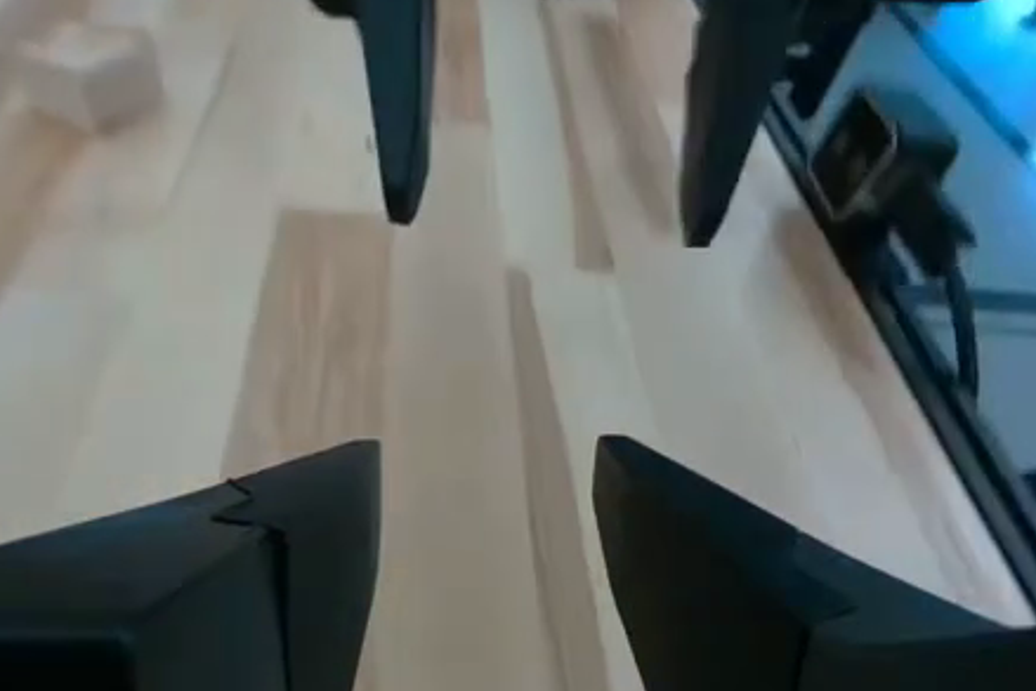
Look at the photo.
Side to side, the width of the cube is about 6 centimeters.
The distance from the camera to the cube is 32 centimeters.
